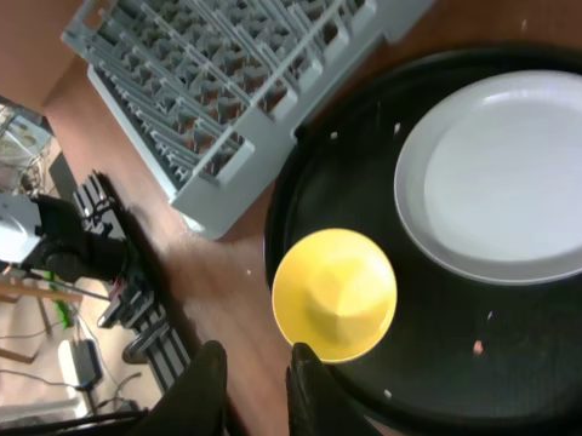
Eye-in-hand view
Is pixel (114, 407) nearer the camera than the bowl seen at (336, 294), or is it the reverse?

the bowl seen at (336, 294)

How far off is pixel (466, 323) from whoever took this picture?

352 mm

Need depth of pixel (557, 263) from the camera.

329 mm

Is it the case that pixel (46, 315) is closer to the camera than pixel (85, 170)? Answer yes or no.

no

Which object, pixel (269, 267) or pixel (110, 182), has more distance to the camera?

pixel (110, 182)

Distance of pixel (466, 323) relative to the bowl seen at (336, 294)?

118 mm

